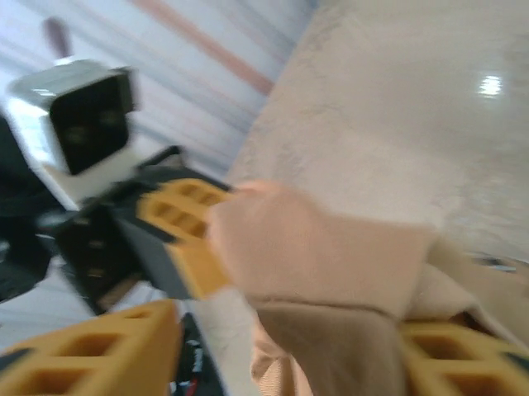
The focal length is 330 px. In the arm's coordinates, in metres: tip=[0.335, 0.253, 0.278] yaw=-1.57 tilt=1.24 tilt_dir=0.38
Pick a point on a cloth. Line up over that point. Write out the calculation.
Cloth: at (324, 344)
Going straight down, the gripper lands at: (528, 380)
Offset right in the picture ~ 0.022 m (measured in the arm's xy plane; from this camera angle, the point appears left of the landing spot)
Offset up in the picture ~ -0.011 m (measured in the arm's xy plane; from this camera angle, the point appears above the landing spot)
Picture right, in the arm's axes = (cos(yaw), sin(yaw)) = (cos(-1.57), sin(-1.57)) = (0.001, -1.000)
Picture up, in the arm's axes = (-sin(yaw), cos(yaw)) = (1.000, 0.001)
Move = offset right * picture right + offset up * picture up = 0.022 * (0.001, -1.000) + (-0.011) * (1.000, 0.001) = (-0.011, -0.022) m
Goal = tip + move = (0.335, 0.253) + (-0.011, -0.022) = (0.324, 0.231) m
Length of the move = sqrt((-0.011)**2 + (-0.022)**2) = 0.025 m
Lined up before moving (within 0.02 m)? 0.025 >= 0.02, so no
